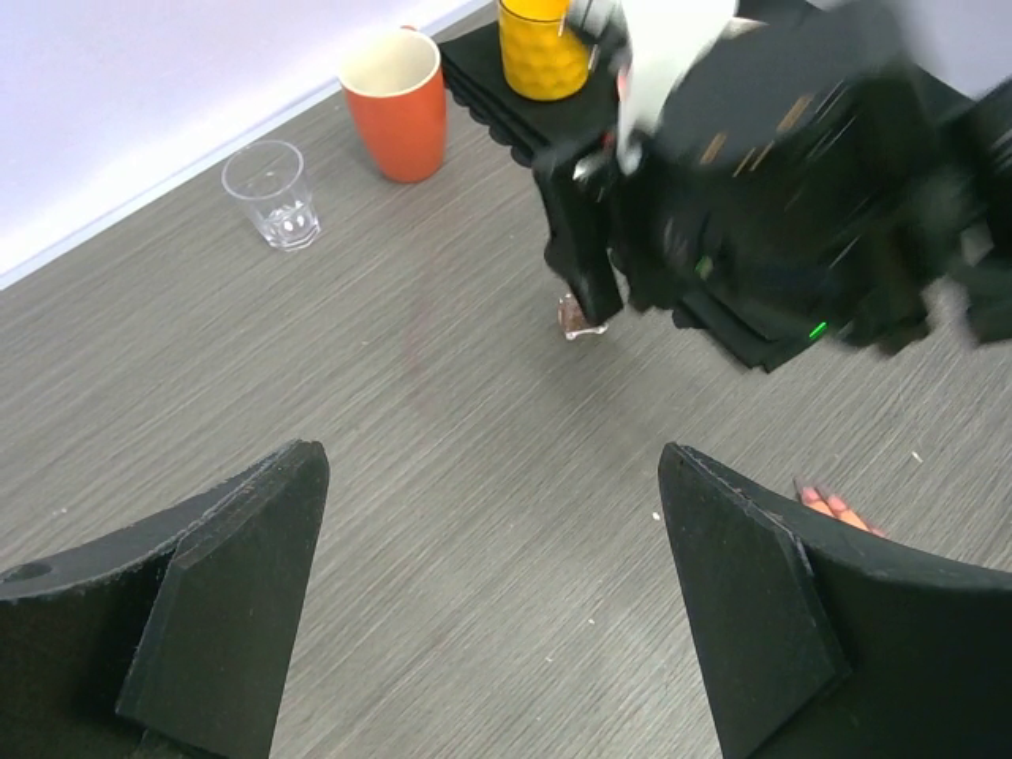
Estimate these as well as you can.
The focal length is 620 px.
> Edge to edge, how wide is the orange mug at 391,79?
approx. 0.077m
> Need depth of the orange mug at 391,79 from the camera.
approx. 0.524m
